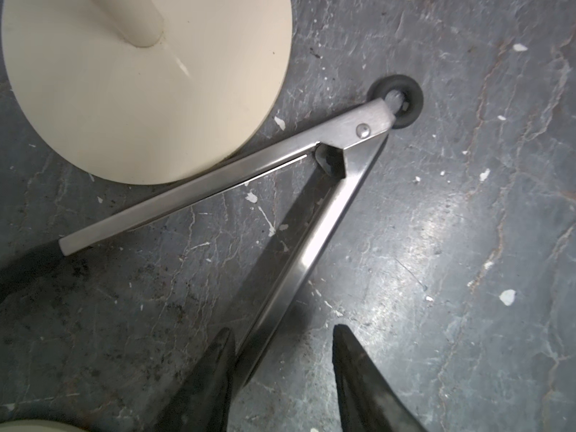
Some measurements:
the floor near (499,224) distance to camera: 4.6in
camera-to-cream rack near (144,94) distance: 4.3in
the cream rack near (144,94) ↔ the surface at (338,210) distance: 4.0in
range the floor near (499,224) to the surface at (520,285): 1.1in
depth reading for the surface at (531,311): 4.6in
